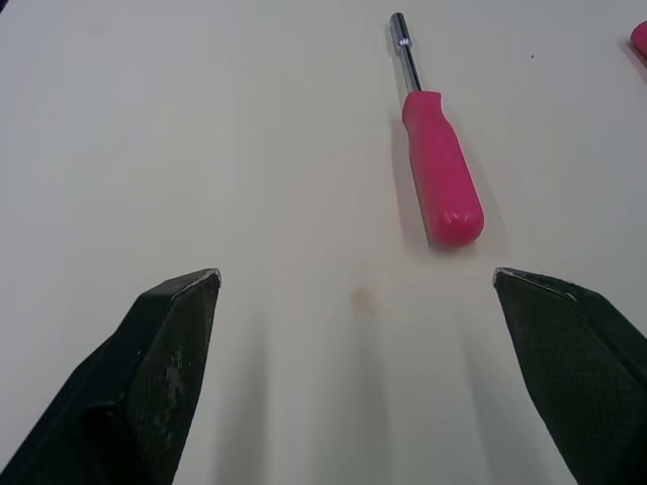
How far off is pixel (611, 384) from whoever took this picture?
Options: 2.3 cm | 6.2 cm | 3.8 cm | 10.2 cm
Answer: 6.2 cm
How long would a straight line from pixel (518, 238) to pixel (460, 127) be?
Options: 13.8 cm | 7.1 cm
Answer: 7.1 cm
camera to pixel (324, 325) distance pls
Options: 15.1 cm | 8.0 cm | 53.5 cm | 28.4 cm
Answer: 15.1 cm
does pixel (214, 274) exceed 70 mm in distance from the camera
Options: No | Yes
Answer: Yes
